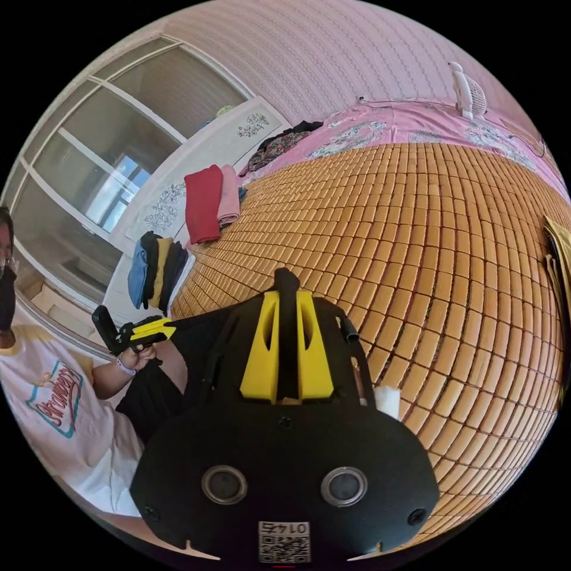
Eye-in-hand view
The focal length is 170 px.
**Roughly how far is the point at (319, 217) from the point at (330, 269) in the actual scene? Tell me briefly.**
approx 14.0 cm

**For the point at (355, 257) and the point at (315, 254), which is farther from the camera? Tell me briefly.**
the point at (315, 254)

**quick q: the point at (330, 269) farther from cam than the point at (319, 217)?**
No.

**What's the z-distance of the point at (339, 259) from the camera? Tell me briefly.**
About 25.6 cm.

**how far away is the point at (157, 217) from the camera in this shot
Tell me briefly.**
84.0 cm.

